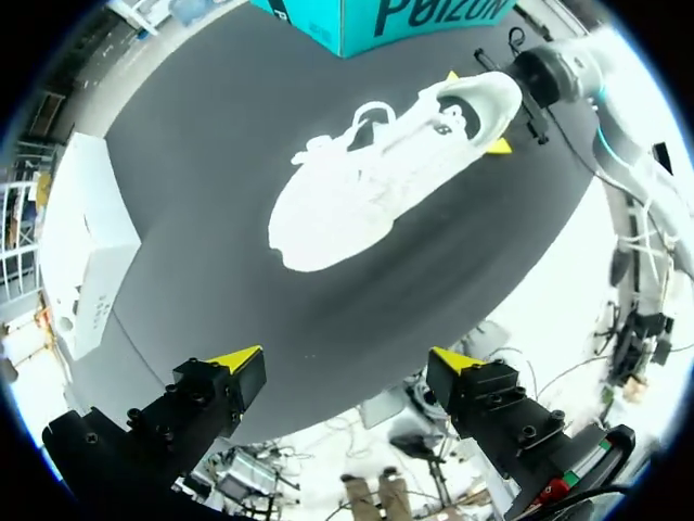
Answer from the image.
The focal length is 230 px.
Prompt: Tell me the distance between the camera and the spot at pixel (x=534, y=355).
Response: 46.3 inches

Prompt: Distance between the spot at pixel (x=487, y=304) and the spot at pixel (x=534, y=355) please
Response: 63.1 inches

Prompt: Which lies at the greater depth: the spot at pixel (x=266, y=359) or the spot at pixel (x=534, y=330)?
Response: the spot at pixel (x=534, y=330)

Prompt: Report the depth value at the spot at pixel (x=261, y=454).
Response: 47.9 inches

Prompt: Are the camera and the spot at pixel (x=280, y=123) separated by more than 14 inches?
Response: no

